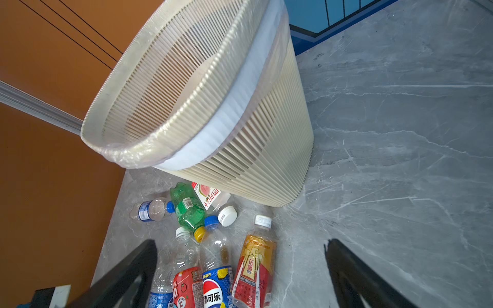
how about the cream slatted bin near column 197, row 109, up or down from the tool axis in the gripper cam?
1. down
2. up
2. up

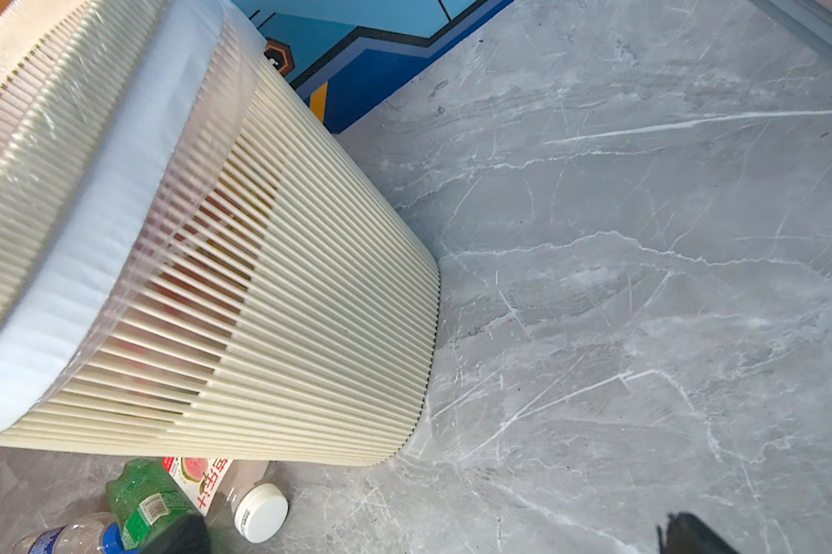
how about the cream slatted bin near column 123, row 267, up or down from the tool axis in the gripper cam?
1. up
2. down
1. up

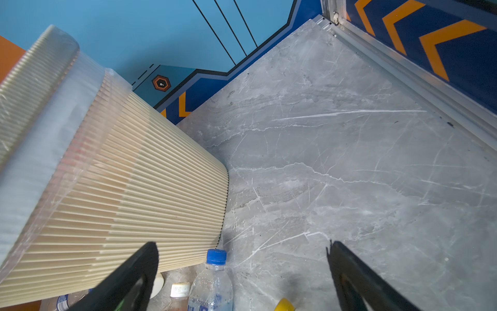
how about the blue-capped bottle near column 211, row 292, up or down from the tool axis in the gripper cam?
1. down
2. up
1. down

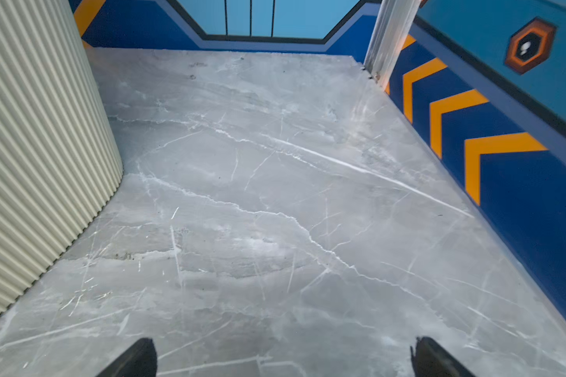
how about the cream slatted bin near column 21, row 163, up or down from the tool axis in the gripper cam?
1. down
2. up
2. up

